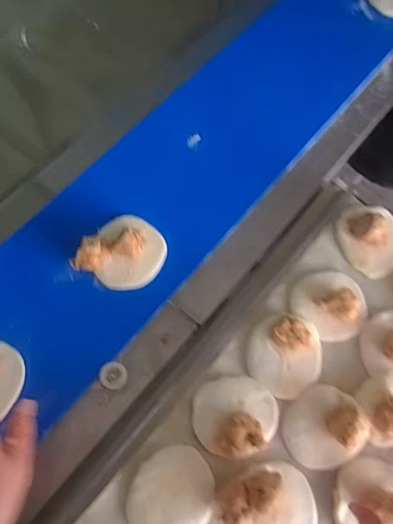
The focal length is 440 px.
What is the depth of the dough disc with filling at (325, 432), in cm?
48.1
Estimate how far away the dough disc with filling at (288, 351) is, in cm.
50.4
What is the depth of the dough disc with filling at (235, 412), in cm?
47.4
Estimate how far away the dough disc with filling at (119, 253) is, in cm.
53.6
